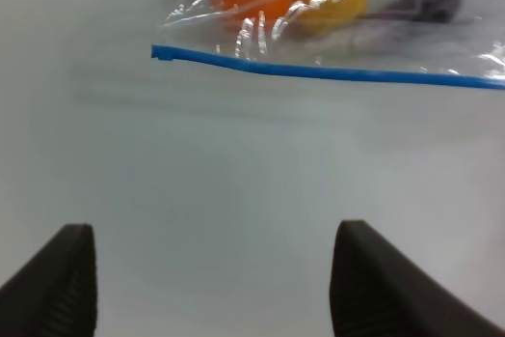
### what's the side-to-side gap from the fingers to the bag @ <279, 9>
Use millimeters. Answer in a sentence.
Seen from the wrist camera, the bag @ <279, 9> is offset from the fingertips by 69 mm to the right.

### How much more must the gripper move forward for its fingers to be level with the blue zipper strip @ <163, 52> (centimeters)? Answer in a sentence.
The fingertips would draw even with the blue zipper strip @ <163, 52> after a forward move of 31.9 cm.

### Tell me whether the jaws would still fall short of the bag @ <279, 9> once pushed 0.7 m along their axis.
No

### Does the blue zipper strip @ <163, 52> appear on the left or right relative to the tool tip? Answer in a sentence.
Relative to the end effector, the blue zipper strip @ <163, 52> falls on the left.

